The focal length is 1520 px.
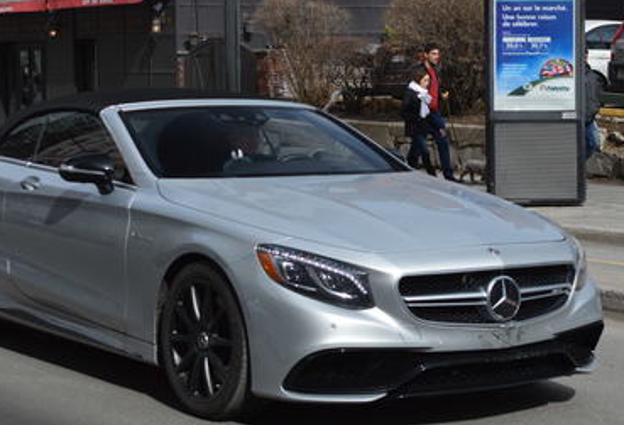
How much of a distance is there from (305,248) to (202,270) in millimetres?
607

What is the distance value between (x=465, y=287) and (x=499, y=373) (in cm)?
44

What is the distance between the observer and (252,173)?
25.5 ft

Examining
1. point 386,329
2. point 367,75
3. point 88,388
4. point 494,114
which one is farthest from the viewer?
point 367,75

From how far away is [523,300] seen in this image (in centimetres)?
678

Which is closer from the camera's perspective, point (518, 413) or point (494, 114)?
point (518, 413)

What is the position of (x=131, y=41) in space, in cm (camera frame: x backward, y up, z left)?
(-3243, 365, 387)

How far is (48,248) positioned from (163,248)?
46.1 inches

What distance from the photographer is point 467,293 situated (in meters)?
6.61

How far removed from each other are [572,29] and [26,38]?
21.9 meters

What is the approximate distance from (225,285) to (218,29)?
2476 centimetres

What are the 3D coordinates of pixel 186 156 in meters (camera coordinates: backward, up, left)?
(-7.83, 0.29, 0.65)

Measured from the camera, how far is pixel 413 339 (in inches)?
254

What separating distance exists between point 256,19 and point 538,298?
24.0 meters

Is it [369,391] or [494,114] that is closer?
[369,391]

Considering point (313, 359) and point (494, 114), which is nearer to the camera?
point (313, 359)

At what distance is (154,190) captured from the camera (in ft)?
24.5

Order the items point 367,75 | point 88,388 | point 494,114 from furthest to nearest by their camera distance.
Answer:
point 367,75
point 494,114
point 88,388

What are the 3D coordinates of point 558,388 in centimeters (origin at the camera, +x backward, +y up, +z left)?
(-786, -91, -128)

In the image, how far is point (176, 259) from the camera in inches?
280

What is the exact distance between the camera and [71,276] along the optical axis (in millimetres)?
7893

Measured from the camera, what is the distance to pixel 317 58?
26486mm

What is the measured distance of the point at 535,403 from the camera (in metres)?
7.48
